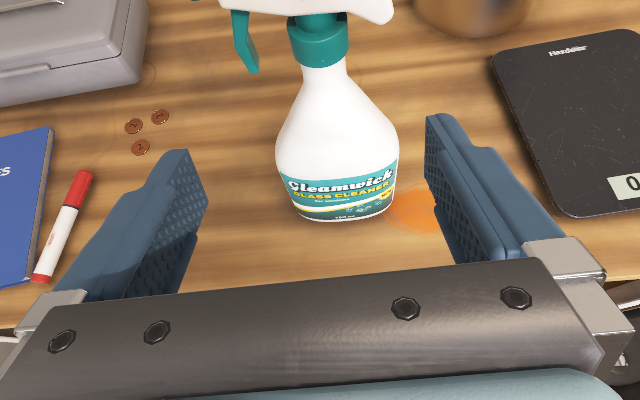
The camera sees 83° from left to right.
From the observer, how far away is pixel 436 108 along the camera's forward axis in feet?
1.42

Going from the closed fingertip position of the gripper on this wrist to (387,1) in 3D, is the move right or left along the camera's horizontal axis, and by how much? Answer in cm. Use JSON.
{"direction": "right", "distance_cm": 3.7}

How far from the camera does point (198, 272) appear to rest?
0.38 meters

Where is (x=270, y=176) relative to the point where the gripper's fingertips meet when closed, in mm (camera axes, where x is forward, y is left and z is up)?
(269, 53, 11)

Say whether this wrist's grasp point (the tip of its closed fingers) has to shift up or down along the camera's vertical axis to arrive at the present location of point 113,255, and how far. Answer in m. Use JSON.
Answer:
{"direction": "down", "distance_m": 0.031}

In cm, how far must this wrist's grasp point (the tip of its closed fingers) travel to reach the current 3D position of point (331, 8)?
8.1

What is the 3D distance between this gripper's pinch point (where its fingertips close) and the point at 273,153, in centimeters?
28.9

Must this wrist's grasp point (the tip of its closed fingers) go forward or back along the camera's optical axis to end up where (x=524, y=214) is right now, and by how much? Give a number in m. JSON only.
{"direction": "back", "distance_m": 0.065}

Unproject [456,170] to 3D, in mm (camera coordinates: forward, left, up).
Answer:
(109, -41, 9)

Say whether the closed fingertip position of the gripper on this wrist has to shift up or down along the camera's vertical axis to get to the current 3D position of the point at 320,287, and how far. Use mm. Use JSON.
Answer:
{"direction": "down", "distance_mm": 32}

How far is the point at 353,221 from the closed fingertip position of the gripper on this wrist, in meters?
0.24

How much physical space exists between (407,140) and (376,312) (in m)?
0.38

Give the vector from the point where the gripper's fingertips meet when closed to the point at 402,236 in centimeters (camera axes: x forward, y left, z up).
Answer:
(22.0, -8.9, -5.3)

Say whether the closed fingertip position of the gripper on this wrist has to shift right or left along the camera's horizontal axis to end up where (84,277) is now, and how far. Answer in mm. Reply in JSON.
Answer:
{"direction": "left", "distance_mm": 55}

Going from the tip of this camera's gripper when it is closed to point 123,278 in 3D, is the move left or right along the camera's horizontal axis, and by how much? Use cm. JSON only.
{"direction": "left", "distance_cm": 4.6}

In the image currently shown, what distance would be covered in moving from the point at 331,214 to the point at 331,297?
0.30m

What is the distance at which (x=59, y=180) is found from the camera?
45.7 cm

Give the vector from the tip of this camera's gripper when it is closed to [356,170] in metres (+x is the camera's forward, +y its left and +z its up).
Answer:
(0.136, -0.034, 0.007)

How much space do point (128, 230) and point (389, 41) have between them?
1.520 ft

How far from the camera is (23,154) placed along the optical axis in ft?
1.53
